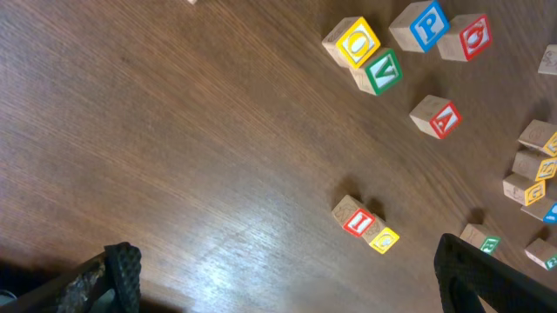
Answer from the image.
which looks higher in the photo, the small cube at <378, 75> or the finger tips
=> the small cube at <378, 75>
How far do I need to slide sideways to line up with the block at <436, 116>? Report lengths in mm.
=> right 157 mm
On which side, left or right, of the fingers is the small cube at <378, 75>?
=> right
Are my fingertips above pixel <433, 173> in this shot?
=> no
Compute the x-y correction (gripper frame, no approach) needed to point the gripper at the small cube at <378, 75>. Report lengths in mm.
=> right 87 mm; up 28 mm
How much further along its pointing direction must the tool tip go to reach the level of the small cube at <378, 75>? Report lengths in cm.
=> about 18.2 cm
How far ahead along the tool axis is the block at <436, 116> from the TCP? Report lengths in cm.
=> about 19.8 cm
